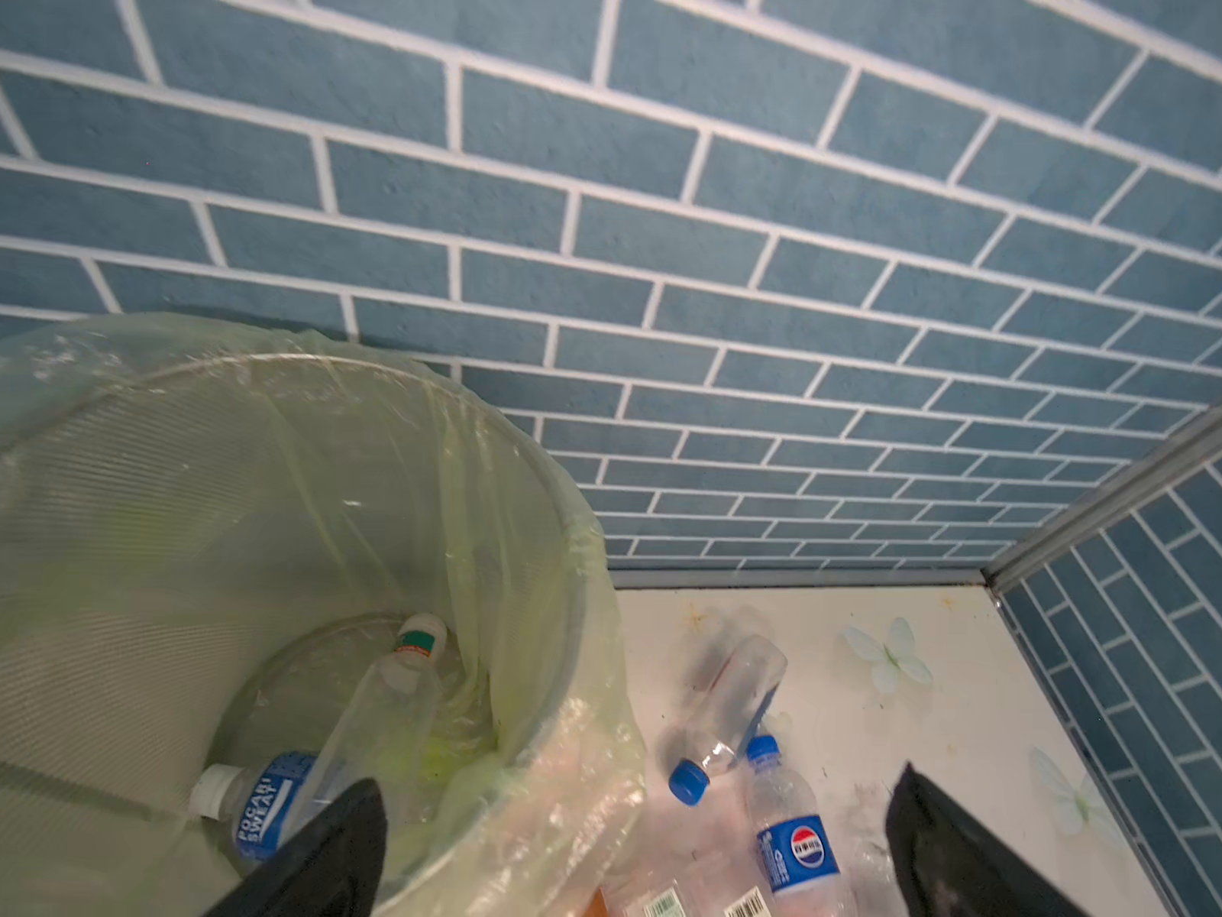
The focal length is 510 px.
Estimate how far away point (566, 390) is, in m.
0.396
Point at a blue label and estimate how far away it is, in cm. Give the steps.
Position in the image: (799, 857)
Opposite edges: (764, 862), (827, 842)
Size in pixels = sqrt((827 - 764)^2 + (862 - 842)^2) = 66 px
True size: about 5.5 cm
Depth = focal length * true size / size in pixels = 510 * 5.5 / 66 = 42.5 cm
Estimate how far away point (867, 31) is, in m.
0.248
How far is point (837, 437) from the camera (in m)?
0.488
